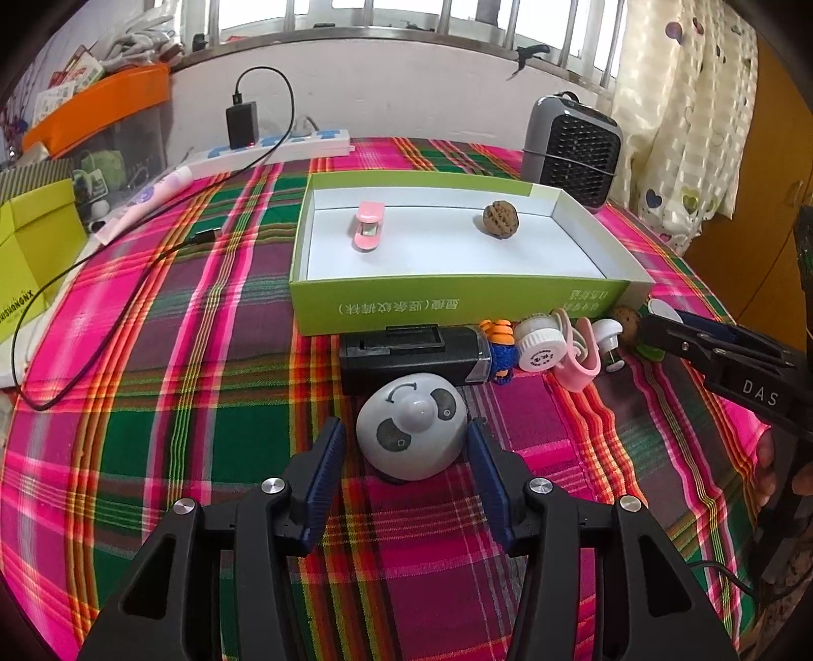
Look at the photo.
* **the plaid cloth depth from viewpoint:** 9.0 cm.
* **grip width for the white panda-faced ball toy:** 4.3 cm.
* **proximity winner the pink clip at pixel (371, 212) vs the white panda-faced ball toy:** The white panda-faced ball toy.
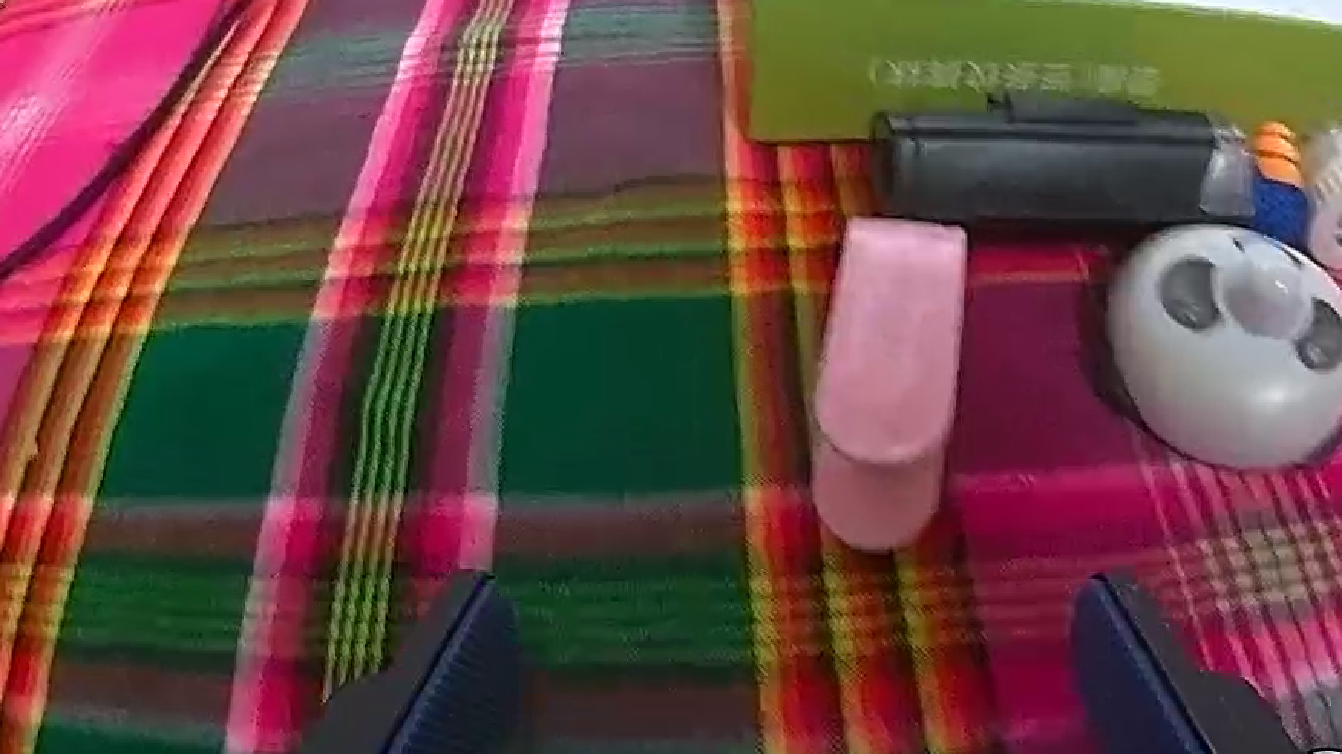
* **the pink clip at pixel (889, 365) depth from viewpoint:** 12.1 cm.
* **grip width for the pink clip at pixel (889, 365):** 1.8 cm.
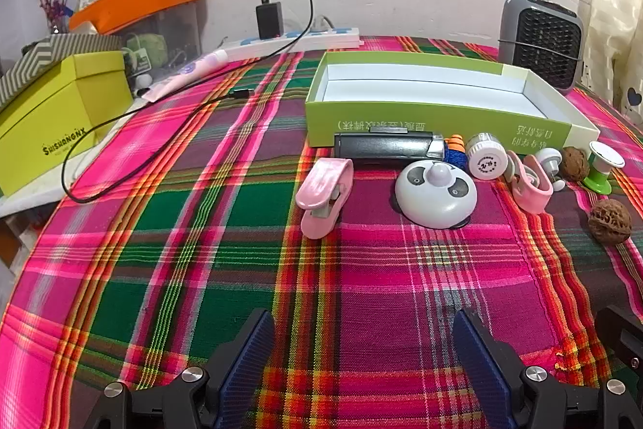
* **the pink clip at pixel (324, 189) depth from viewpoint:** 14.1 cm.
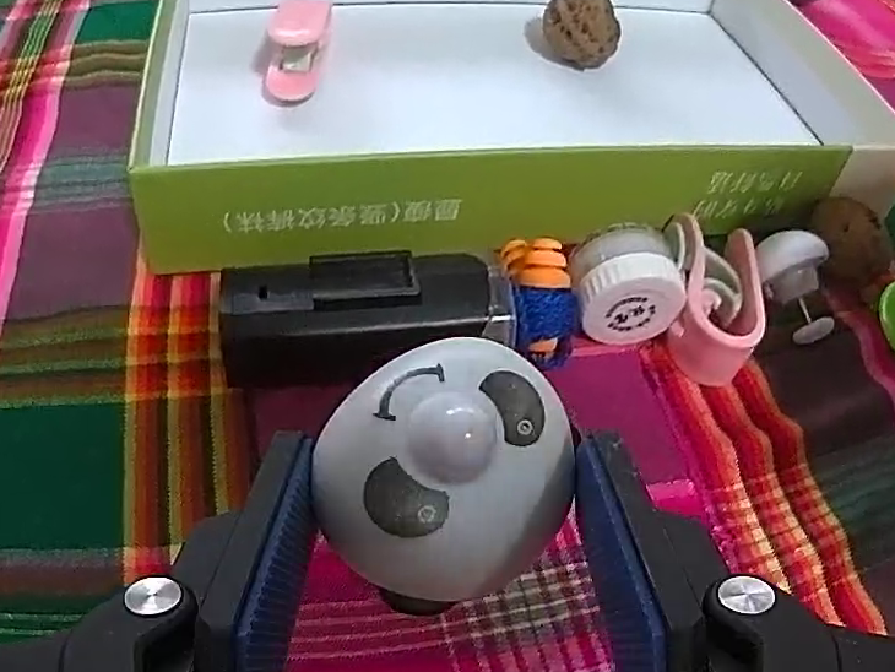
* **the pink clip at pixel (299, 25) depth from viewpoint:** 23.2 cm.
